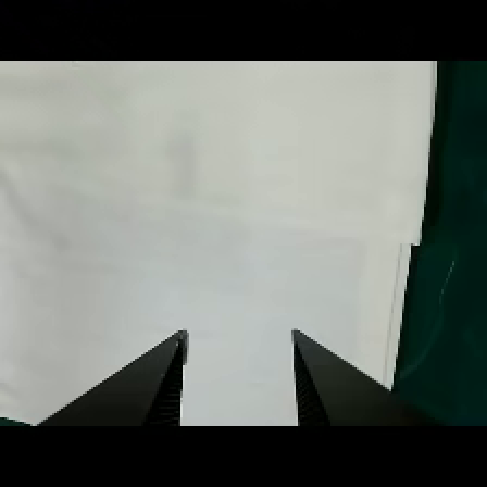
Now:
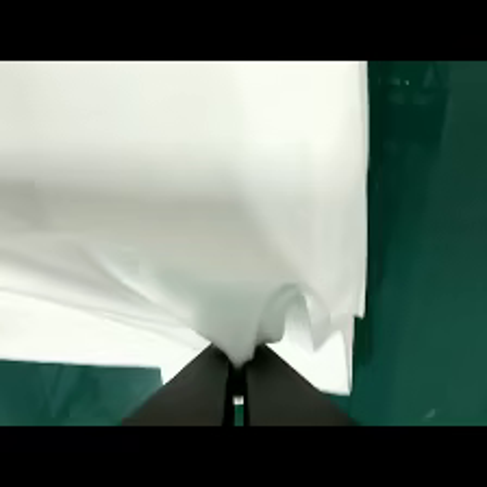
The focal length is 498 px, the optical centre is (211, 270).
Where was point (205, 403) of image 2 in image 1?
on the gripper
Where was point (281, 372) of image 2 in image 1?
on the gripper
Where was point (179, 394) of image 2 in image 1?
on the gripper
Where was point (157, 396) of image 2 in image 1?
on the gripper
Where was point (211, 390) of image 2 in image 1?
on the gripper
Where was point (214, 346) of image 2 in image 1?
on the gripper
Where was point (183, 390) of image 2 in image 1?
on the gripper
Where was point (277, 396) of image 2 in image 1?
on the gripper
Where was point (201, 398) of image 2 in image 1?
on the gripper
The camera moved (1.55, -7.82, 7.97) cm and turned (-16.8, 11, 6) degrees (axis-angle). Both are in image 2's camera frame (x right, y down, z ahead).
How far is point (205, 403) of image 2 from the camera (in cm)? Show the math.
Same point in image 1: it moves with the camera, so can't triangulate
Depth by eye ~ 11.4 cm
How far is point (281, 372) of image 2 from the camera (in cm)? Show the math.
Same point in image 1: it moves with the camera, so can't triangulate
Depth by eye ~ 13.0 cm
